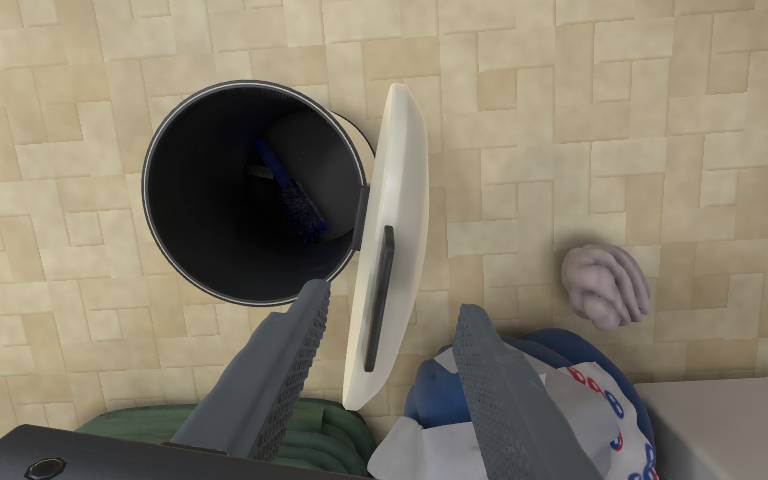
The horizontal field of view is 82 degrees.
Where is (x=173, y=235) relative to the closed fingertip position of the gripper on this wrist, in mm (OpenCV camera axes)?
(-252, -41, 316)

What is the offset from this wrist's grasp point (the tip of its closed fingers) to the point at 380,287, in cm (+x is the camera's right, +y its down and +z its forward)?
(-0.6, -1.2, 0.8)

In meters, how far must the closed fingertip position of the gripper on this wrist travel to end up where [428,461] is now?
0.411

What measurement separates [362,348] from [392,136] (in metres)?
0.120

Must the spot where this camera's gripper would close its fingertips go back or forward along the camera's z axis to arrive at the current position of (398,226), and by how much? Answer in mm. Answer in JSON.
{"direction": "forward", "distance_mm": 31}

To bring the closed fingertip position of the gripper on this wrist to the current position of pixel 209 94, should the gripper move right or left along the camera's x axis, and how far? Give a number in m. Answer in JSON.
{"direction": "left", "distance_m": 0.185}

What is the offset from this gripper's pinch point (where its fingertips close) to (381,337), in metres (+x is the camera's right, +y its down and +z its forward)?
(-0.005, 0.019, 0.040)

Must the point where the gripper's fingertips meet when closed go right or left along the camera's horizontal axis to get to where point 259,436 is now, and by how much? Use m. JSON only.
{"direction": "left", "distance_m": 0.031}

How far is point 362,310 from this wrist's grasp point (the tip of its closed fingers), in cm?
4.5

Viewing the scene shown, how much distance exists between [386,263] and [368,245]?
0.087m

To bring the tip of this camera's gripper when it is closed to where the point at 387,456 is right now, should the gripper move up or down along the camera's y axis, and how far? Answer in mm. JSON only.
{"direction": "down", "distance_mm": 277}

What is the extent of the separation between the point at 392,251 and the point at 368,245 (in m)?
0.087

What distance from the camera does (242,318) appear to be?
879 millimetres

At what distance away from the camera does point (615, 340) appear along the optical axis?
868mm

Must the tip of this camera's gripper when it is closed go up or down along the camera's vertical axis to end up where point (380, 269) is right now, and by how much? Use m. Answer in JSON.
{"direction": "up", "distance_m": 0.021}

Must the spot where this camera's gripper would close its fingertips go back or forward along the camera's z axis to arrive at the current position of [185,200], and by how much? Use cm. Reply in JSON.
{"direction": "forward", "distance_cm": 36.4}

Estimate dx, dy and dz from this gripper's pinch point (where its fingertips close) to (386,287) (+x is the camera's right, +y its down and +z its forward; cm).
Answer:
(-0.3, -1.2, 0.8)

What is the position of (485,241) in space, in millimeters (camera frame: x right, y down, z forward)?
(191, 3, 835)

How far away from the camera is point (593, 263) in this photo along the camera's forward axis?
739mm

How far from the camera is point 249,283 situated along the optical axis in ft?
1.836
